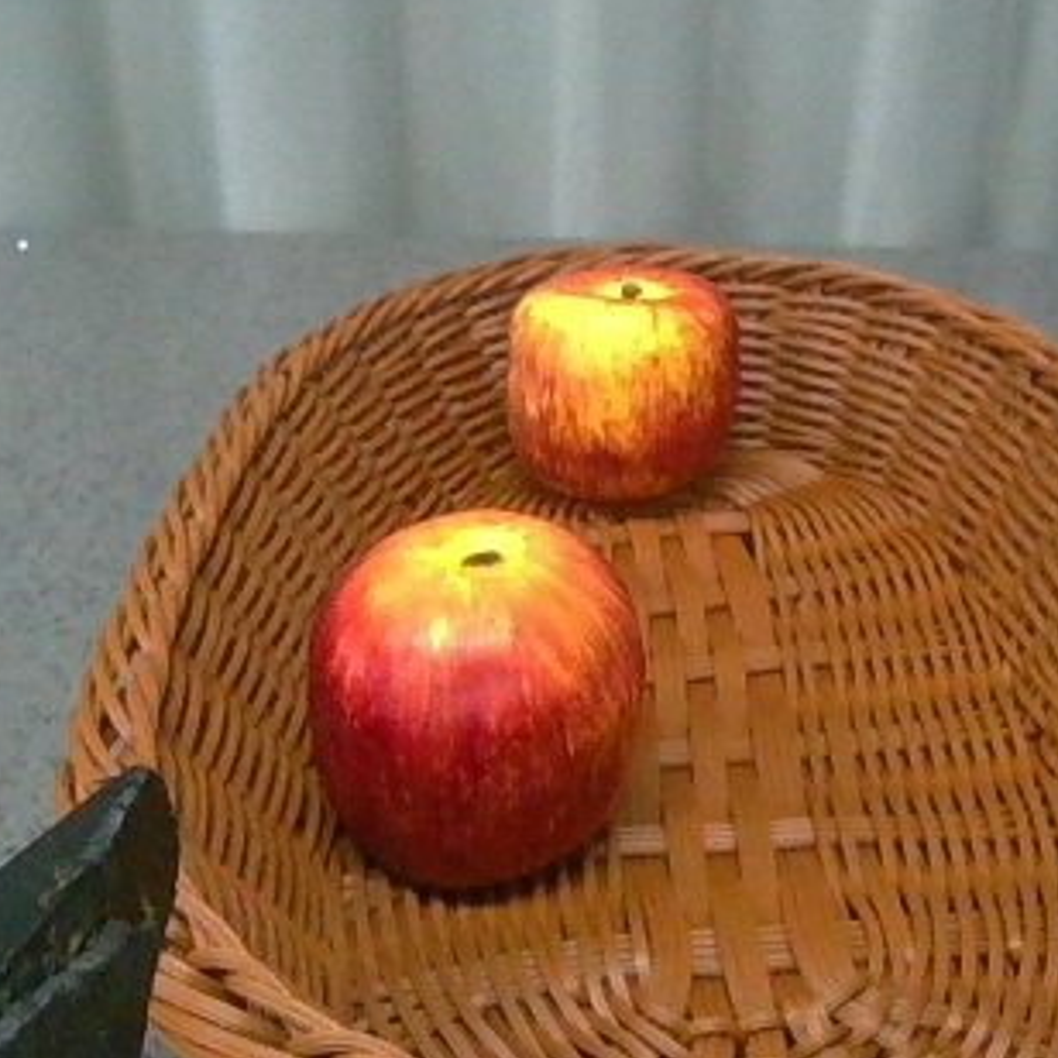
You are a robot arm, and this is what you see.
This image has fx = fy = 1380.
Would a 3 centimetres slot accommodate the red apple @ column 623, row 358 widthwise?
no
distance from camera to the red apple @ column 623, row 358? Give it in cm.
Around 37.7 centimetres.
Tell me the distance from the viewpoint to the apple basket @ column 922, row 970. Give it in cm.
It's 25.8 centimetres away.
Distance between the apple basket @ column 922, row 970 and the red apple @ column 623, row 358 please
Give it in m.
approx 0.183 metres
